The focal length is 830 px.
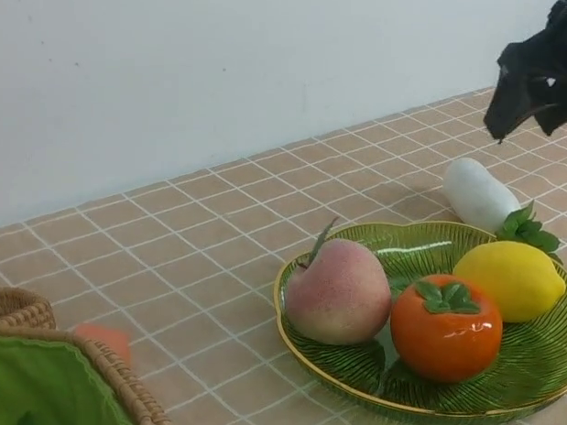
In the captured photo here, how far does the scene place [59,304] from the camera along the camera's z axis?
2.264 ft

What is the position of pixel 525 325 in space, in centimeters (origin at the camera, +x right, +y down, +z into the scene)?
(18.7, 8.8, 62.5)

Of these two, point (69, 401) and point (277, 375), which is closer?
point (69, 401)

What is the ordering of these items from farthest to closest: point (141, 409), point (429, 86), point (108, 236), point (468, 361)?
1. point (429, 86)
2. point (108, 236)
3. point (468, 361)
4. point (141, 409)

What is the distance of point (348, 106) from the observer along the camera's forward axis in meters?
1.000

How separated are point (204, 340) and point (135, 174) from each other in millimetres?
267

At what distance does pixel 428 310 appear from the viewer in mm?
564

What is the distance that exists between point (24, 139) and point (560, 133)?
0.635 metres

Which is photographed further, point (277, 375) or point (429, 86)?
point (429, 86)

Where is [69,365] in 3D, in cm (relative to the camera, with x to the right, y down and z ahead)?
(-10.8, 7.9, 44.0)

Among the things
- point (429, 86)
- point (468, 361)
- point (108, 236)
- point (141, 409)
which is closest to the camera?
point (141, 409)

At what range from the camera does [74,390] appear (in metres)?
0.441

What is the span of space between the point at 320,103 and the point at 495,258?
401 millimetres

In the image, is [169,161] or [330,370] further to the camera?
[169,161]

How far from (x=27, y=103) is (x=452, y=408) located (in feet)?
1.501

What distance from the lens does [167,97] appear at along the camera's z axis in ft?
2.768

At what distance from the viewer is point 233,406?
1.912ft

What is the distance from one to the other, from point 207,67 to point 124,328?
0.312 metres

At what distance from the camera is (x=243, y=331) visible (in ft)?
2.161

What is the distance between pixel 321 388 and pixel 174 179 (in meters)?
0.360

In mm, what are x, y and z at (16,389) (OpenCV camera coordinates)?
(-139, 94, 458)

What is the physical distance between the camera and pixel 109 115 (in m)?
0.816

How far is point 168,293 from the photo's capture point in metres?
0.705
